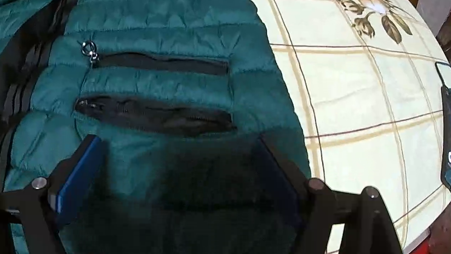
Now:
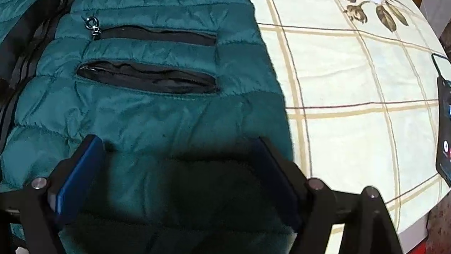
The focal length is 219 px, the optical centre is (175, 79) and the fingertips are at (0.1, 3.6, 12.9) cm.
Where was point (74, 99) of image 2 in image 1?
[75, 141]
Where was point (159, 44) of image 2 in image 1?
[166, 75]
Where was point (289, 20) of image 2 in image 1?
[299, 39]
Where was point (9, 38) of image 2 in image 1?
out of view
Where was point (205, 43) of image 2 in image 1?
[217, 72]
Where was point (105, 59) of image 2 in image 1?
[107, 94]
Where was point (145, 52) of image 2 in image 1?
[152, 84]
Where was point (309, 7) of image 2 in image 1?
[318, 22]
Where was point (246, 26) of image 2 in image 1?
[259, 52]
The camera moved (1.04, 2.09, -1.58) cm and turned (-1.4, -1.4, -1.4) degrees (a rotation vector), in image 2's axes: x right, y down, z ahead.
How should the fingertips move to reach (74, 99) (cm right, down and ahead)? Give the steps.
Match in image 1: (75, 141)
Lens distortion: too large to triangulate
Estimated depth: about 14.5 cm
Right of the camera: about -7.2 cm
Down from the camera: about 1.5 cm
From the fingertips = (right, down, depth) - fingertips = (-7.2, 1.5, 14.5) - (0.1, 3.6, 12.9) = (-7.3, -2.1, 1.6) cm
Would closing now pinch that exact spot? no
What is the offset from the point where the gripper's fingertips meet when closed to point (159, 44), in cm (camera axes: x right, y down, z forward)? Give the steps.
Match in image 1: (166, 75)
Lens distortion: small
Without the rotation = (166, 75) rotated by (1.4, 1.4, 1.4) degrees = (172, 69)
Disparity in y = 69 - 44 = 25 px
Pixels from centre = 69 - 79 = -10 px
Depth = (focal length * move down - pixels from centre * move ahead) / disparity = (219 * 2.09 - (-10) * (-1.58)) / 25 = (457.71 - 15.8) / 25 = 441.91 / 25 = 17.7 cm
Right of the camera = (x - centre x) * depth / focal length = (159 - 175) * 17.7 / 219 = -1.3 cm
Down from the camera = (y - centre y) * depth / focal length = (44 - 79) * 17.7 / 219 = -2.8 cm
From the fingertips = (right, down, depth) - fingertips = (-1.3, -2.8, 17.7) - (0.1, 3.6, 12.9) = (-1.4, -6.4, 4.8) cm
Would closing now pinch that exact spot? no
